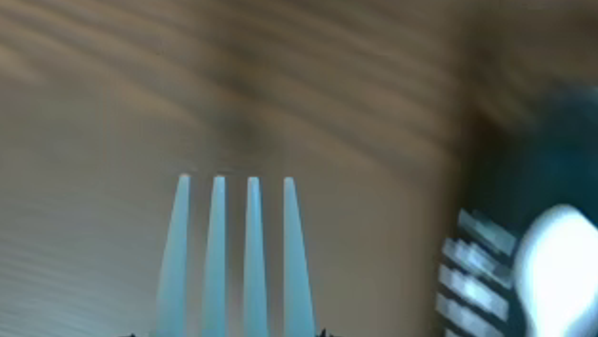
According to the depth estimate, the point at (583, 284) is 31 centimeters from the camera.
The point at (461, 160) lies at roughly 30 centimeters from the camera.
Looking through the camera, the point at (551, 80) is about 31 centimeters away.
